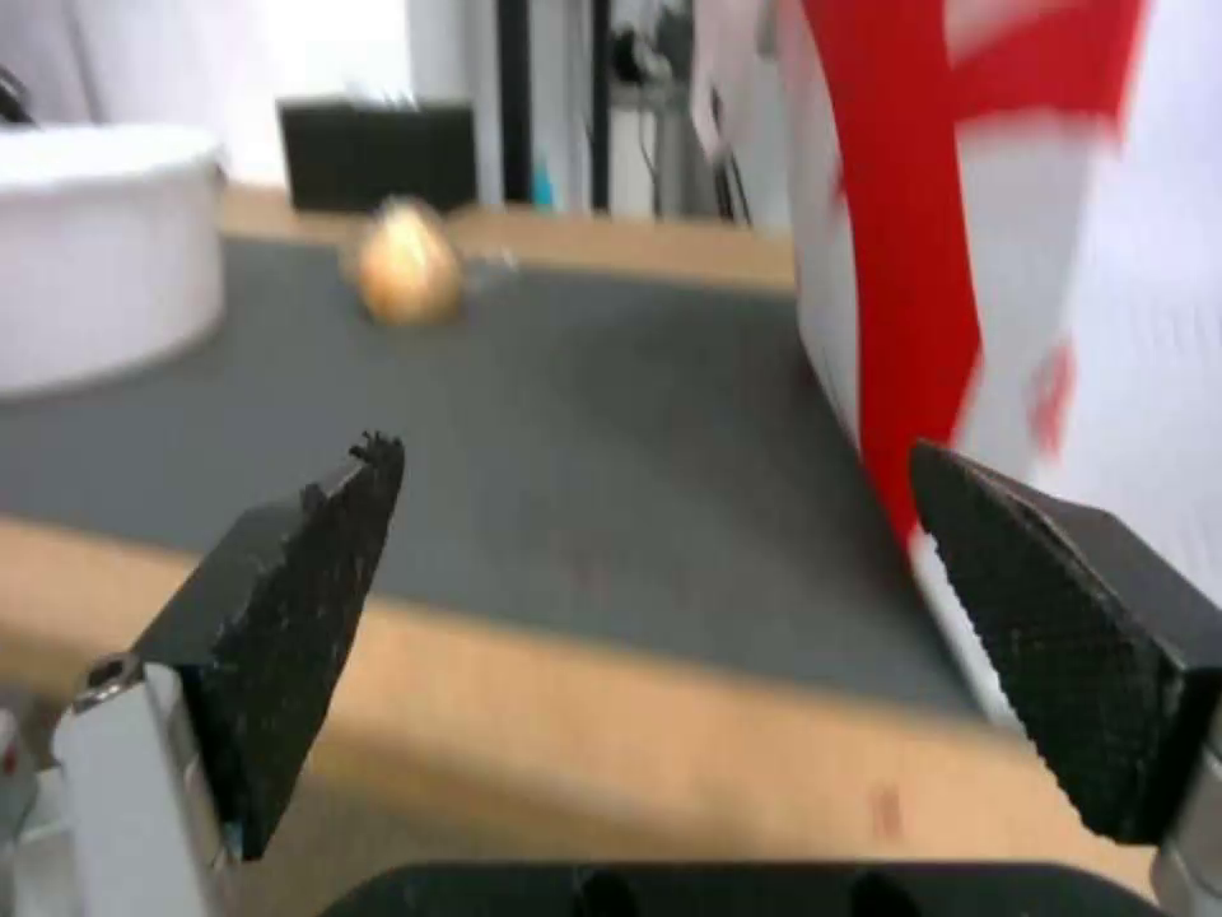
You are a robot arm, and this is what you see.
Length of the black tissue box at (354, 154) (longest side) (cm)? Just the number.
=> 22.6
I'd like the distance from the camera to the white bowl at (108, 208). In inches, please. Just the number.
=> 13.6
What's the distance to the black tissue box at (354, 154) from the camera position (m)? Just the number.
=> 0.737
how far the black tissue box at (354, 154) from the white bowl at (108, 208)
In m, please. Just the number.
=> 0.426
